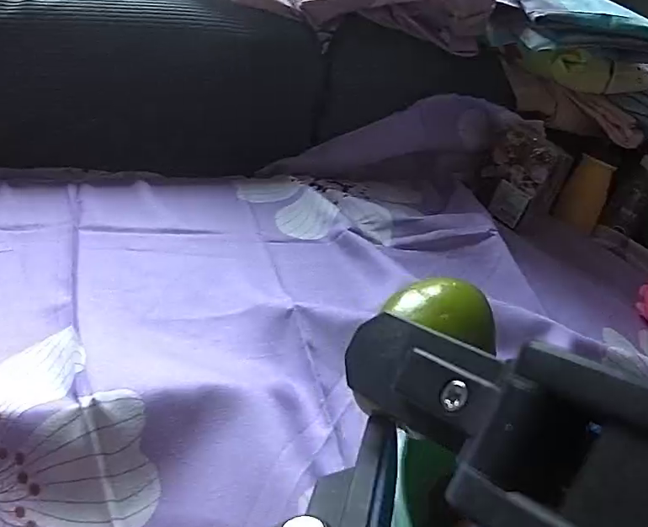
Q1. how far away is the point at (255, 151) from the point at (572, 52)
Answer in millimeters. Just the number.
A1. 435

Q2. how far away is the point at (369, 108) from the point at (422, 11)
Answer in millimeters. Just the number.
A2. 149

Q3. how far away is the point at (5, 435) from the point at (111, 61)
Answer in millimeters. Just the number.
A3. 421

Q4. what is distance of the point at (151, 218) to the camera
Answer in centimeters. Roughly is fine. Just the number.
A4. 45

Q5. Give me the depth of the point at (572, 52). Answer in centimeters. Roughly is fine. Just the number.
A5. 60

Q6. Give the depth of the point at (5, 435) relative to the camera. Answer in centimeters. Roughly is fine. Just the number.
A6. 22

